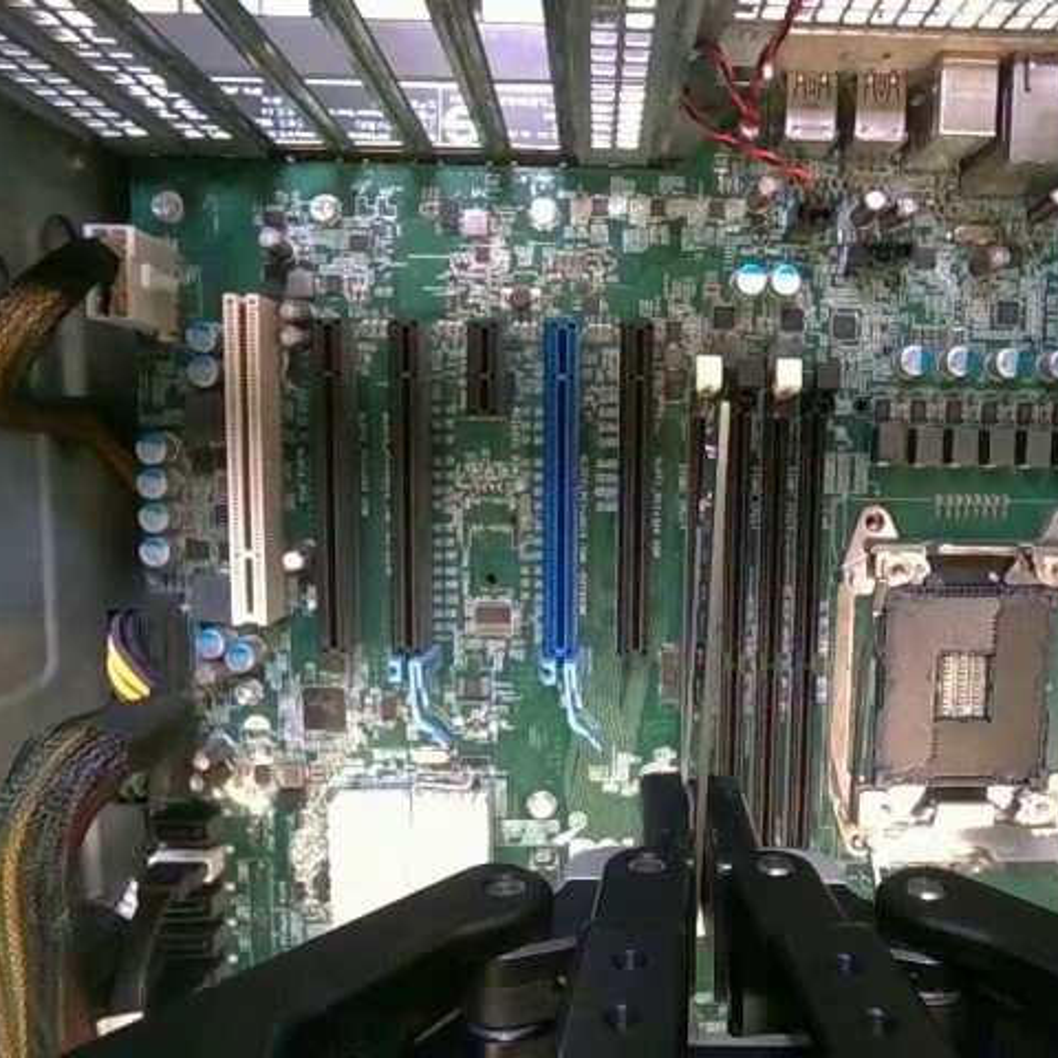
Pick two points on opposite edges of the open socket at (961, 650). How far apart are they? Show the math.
Actual size ~ 8.2 cm
Opposite edges: (960, 826), (963, 544)
Size in pixels = sqrt((963 - 960)**2 + (826 - 544)**2) = 282 px
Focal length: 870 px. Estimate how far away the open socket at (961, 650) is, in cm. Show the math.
Depth = focal length * actual size / size in pixels = 870 * 8.2 / 282 = 25.3 cm
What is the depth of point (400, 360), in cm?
22.7
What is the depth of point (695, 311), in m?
0.239
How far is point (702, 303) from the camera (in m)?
0.238
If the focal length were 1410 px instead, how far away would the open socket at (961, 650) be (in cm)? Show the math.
Depth = focal length * actual size / size in pixels = 1410 * 8.2 / 282 = 41.0 cm
